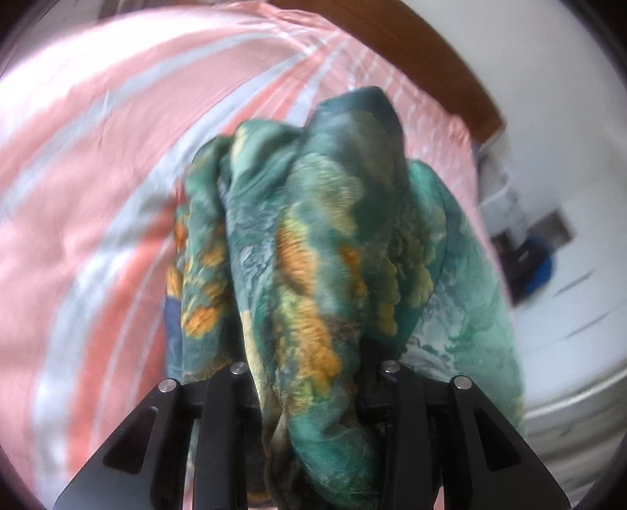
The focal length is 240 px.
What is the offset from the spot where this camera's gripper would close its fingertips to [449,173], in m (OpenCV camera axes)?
(0.559, -0.387, 0.684)

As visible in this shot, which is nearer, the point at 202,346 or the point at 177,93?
the point at 202,346

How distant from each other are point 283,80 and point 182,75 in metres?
0.180

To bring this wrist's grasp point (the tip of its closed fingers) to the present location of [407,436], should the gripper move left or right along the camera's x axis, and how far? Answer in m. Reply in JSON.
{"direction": "right", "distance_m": 0.024}

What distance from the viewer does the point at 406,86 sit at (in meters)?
0.990

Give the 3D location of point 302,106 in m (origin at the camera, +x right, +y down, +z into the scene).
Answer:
(-0.012, -0.223, 0.298)

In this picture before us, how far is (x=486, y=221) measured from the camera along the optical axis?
154.3 centimetres

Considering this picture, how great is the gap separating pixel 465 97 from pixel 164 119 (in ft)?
6.057

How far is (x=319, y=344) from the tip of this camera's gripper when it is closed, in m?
0.065

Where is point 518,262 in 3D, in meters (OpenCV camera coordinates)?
(1.634, 0.012, 1.387)

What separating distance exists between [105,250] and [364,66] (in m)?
1.222

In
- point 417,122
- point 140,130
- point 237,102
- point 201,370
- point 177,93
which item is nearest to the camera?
point 201,370

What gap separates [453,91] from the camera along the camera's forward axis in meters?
1.117

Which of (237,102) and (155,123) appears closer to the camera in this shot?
(155,123)

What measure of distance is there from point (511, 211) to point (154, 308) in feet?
7.080

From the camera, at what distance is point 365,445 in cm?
5.5

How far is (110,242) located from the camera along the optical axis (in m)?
0.104

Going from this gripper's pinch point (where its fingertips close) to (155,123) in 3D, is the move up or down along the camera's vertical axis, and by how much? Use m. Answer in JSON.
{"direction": "up", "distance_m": 0.149}

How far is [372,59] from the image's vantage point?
878 mm

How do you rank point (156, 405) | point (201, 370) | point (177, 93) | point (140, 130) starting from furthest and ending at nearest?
1. point (177, 93)
2. point (140, 130)
3. point (201, 370)
4. point (156, 405)

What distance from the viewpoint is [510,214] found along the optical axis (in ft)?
4.680

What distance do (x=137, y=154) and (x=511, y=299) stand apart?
2.438 m

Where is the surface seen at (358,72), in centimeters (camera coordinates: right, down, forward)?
(19.8, -78.1, 76.7)

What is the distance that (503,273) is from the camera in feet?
4.894

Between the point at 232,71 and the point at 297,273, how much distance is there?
12.42 inches

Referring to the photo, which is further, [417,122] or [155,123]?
[417,122]

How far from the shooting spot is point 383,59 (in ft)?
3.064
